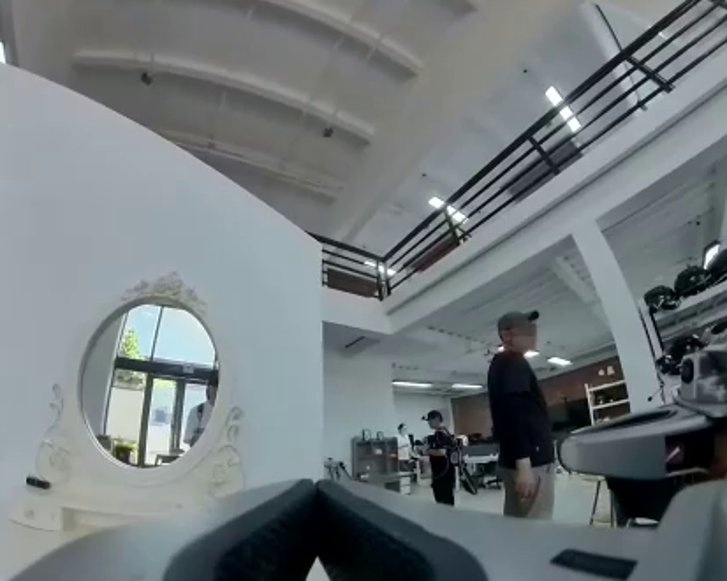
Which object has the greater depth, the surface at (189, 321) or the surface at (465, 400)? Answer in a sentence.
=> My answer is the surface at (465, 400).
Estimate how far from the lens the surface at (354, 305) is. (Unit: metres) Tell me briefly.
=> Approximately 3.33 m.
I'd like the distance from the camera to the surface at (421, 337). (Unit: metres) Tell me briefly.
=> Somewhere near 3.94 m.
What's the distance to the surface at (314, 147) from the camera position (metres)? Tell me briefly.
=> 4.92 m or so.
Estimate the true distance between the surface at (189, 321) and the surface at (261, 300). (Unit: metres) Tell me briefly.
=> About 0.30 m apart.
Depth reading at the surface at (261, 300) (metres)? Tell me briefly.
=> Roughly 1.02 m from the viewpoint.
